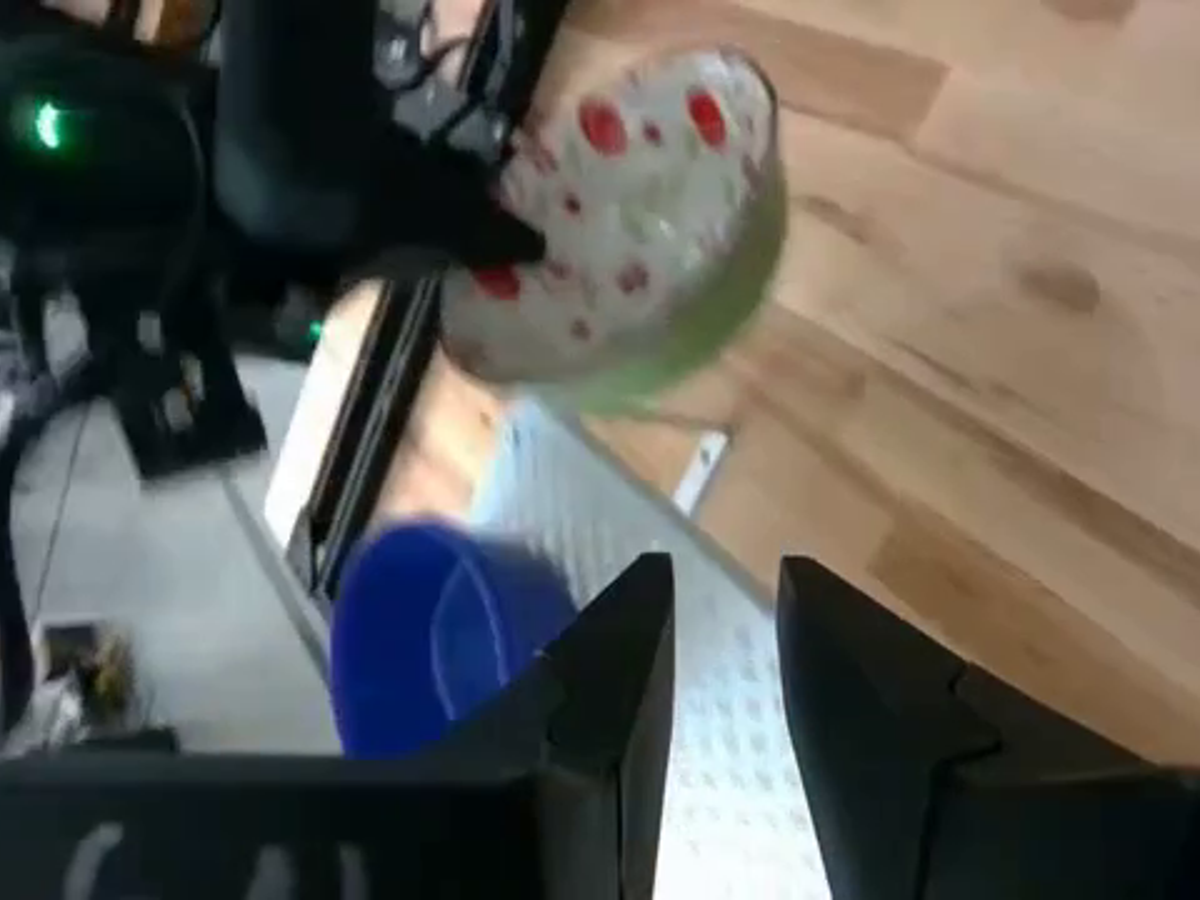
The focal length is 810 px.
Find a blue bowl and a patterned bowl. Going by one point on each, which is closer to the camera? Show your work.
Blue bowl: at (451, 611), depth ≈ 35.4 cm
Patterned bowl: at (646, 173), depth ≈ 27.3 cm
Depths: 27.3 < 35.4
Answer: patterned bowl
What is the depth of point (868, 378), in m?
0.393
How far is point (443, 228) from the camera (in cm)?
25.1
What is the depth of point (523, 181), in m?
0.279
